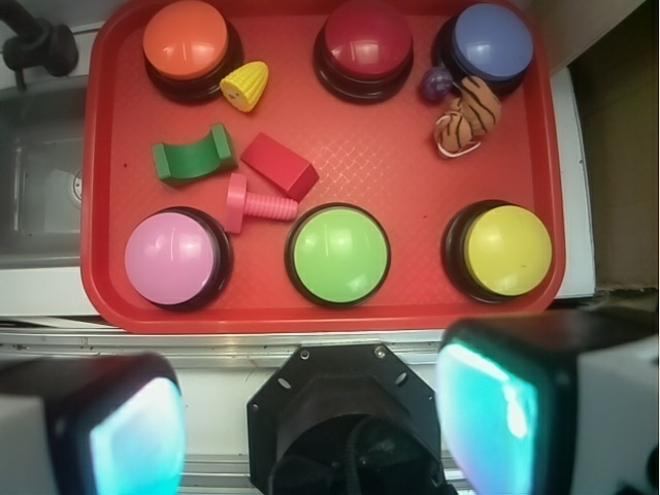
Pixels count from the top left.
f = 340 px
(1) How far do you reckon the surface at (510, 83) is from the red cafeteria tray @ (340, 154)?
Solution: 15.9 centimeters
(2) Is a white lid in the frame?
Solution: no
(3) Seen from the camera, which is farther off, the surface at (170, 39) or the surface at (573, 144)?
Solution: the surface at (573, 144)
